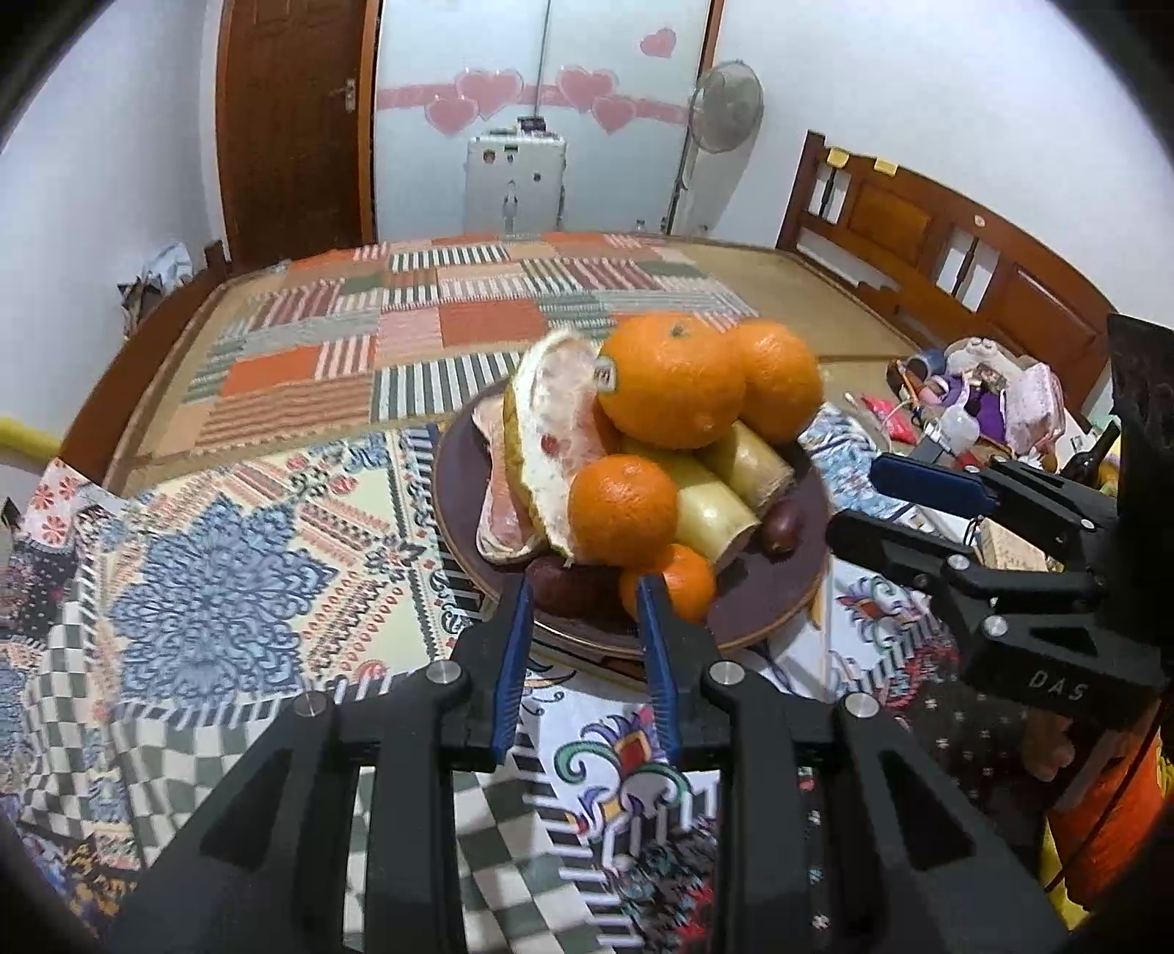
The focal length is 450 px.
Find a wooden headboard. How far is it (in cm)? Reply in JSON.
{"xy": [935, 243], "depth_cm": 88.4}
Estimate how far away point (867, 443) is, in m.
0.290
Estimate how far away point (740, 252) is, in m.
1.325
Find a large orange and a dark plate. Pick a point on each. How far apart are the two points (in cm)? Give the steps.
Large orange: at (670, 385), depth ≈ 16.1 cm
Dark plate: at (760, 594), depth ≈ 17.3 cm
Offset across the image ≈ 9.2 cm
Depth offset = 17.3 − 16.1 = 1.2 cm
Distance = √(offset across the image² + depth offset²) = √(9.2² + 1.2²) = 9.3 cm
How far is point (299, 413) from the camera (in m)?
0.518
